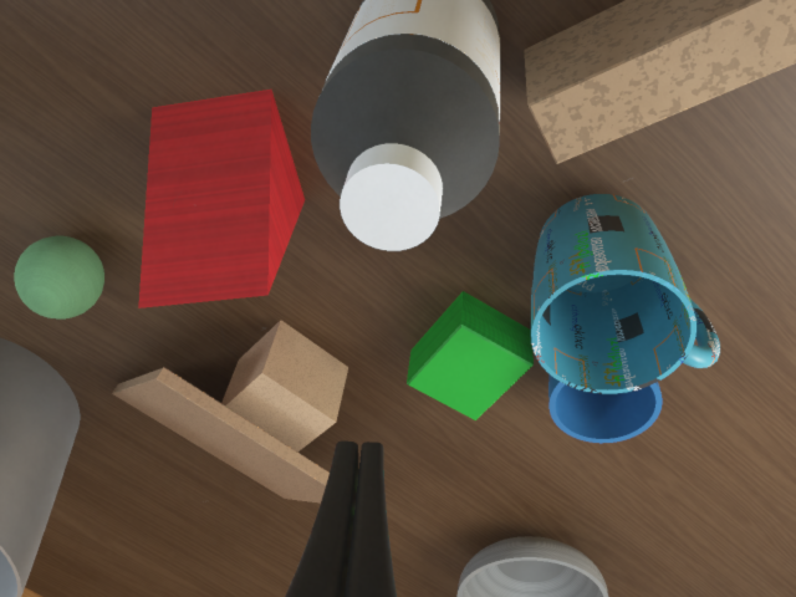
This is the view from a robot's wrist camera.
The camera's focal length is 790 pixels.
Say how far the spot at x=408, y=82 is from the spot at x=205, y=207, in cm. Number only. 15
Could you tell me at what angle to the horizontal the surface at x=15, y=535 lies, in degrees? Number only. 82
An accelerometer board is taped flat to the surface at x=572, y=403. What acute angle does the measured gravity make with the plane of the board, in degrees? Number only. 5
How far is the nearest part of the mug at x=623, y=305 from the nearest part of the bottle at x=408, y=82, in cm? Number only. 7
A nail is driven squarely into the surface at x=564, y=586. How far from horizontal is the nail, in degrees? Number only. 58
